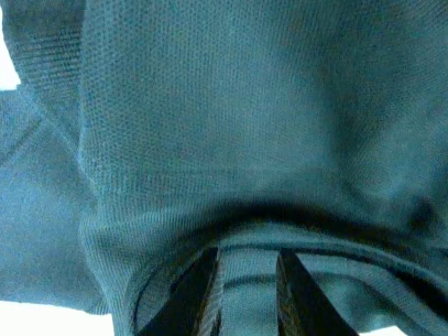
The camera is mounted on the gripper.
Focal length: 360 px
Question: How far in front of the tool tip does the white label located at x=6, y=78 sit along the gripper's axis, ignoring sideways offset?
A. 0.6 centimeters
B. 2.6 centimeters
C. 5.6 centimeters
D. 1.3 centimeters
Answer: B.

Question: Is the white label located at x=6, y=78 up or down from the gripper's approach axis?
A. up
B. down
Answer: A.

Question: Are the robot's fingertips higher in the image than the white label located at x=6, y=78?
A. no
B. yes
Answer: A.

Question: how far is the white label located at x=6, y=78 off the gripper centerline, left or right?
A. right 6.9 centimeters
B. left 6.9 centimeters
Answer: B.

